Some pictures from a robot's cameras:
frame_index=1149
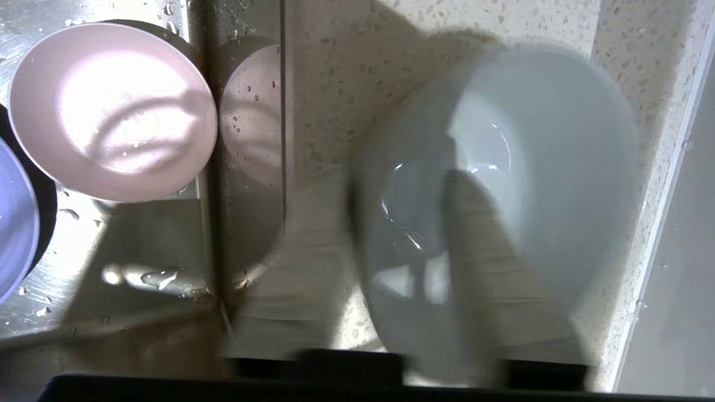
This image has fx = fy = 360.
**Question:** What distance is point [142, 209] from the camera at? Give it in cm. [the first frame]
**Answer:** 31.0 centimetres

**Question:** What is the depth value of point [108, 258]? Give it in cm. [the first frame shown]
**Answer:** 30.6 centimetres

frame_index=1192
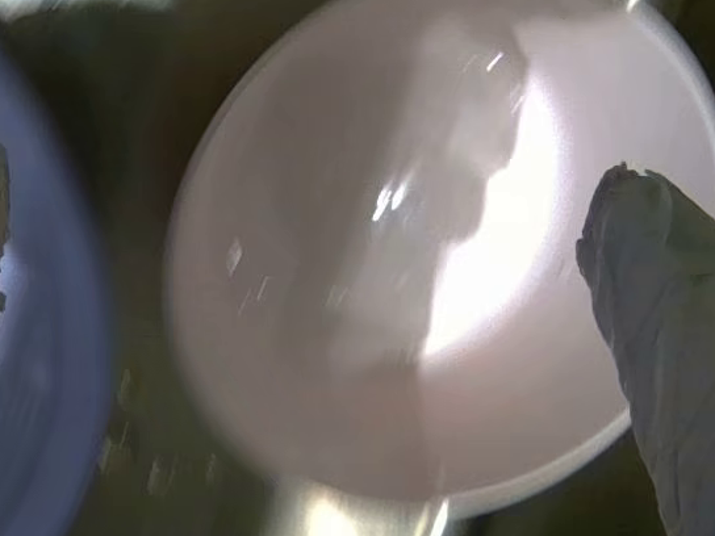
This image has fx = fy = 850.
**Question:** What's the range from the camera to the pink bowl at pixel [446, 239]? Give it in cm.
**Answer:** 22.4 centimetres

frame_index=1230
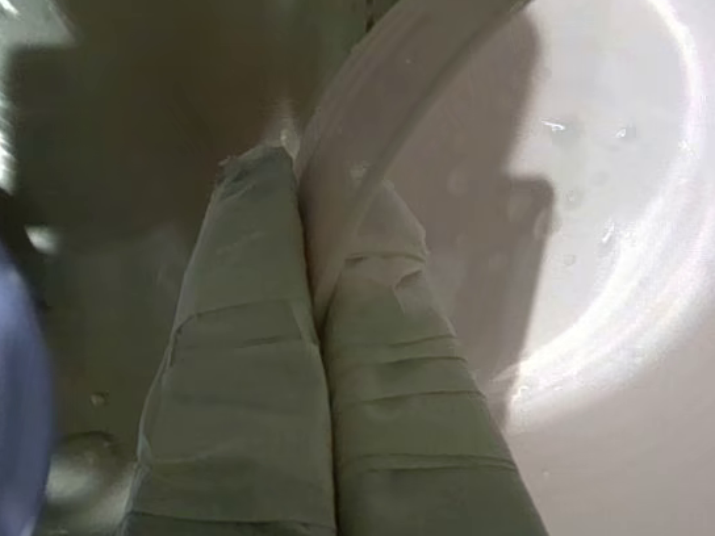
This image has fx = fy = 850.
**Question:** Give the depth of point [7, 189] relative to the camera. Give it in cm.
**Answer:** 26.8 centimetres

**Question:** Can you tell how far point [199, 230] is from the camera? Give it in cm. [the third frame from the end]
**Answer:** 33.3 centimetres

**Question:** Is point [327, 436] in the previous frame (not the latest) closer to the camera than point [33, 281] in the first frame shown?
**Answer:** yes

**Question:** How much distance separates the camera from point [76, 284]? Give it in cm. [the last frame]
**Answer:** 28.1 centimetres

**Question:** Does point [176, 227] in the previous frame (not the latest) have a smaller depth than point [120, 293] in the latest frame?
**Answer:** yes

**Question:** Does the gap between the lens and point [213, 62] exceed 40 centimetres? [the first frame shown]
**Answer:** no

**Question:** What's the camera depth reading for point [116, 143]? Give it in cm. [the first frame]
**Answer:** 28.9 centimetres

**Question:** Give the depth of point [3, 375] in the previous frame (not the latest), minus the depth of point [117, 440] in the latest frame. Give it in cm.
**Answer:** -9.2 centimetres

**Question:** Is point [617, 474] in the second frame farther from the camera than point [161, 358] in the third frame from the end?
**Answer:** no

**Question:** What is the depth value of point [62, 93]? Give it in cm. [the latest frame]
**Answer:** 27.0 centimetres

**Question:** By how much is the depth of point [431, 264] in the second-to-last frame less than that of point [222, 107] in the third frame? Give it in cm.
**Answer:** 6.7 centimetres

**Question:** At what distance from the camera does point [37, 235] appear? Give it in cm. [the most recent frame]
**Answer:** 27.4 centimetres

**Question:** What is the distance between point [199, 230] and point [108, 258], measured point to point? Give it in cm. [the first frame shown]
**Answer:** 7.5 centimetres

